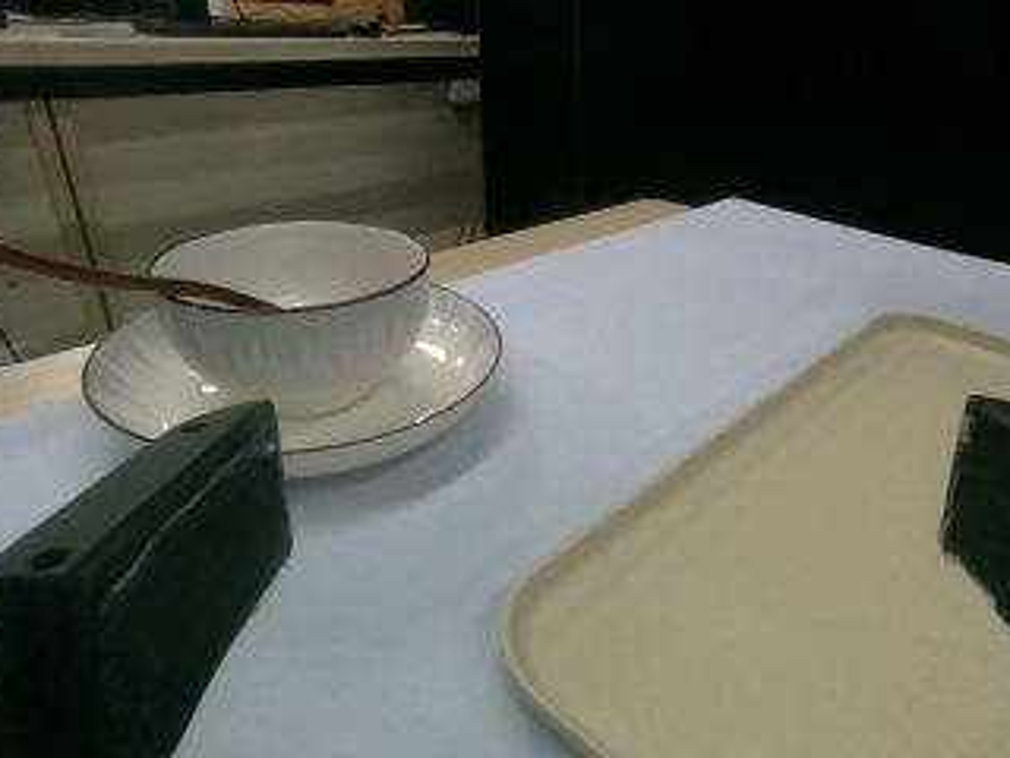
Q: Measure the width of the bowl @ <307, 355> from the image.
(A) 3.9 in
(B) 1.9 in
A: A
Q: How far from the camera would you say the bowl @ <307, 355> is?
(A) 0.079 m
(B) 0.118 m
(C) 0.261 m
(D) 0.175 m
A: C
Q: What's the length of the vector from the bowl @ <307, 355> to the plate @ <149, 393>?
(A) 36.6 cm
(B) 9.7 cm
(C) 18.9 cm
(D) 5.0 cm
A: B
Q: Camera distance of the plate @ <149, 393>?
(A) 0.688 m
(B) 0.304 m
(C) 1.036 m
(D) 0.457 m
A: B
